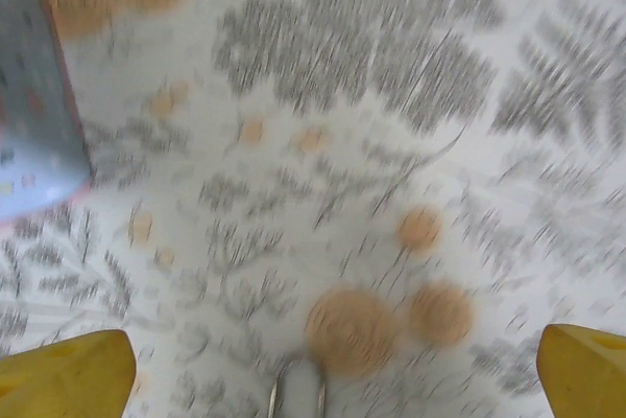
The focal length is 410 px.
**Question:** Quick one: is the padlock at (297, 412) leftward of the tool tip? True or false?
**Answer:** True.

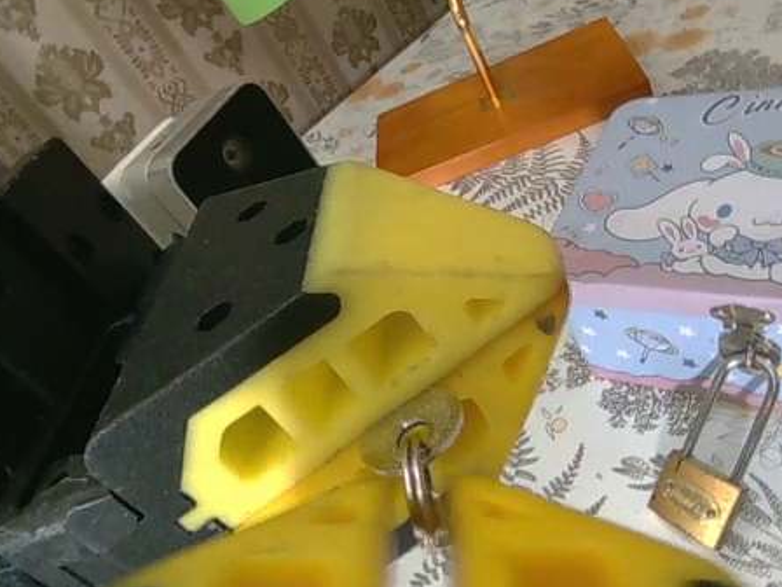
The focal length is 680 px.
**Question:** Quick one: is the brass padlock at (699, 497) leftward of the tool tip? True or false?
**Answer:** False.

